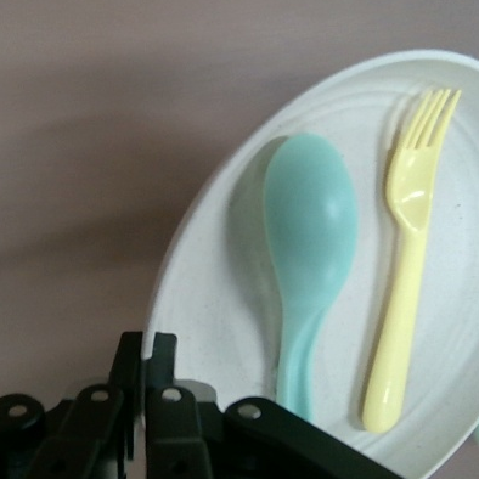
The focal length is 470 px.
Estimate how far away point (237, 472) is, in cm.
10.9
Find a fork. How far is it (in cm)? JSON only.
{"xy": [417, 152], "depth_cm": 18.6}
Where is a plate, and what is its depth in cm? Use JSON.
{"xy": [217, 300], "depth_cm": 17.1}
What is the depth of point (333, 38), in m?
0.299
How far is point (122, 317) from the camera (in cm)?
27.9
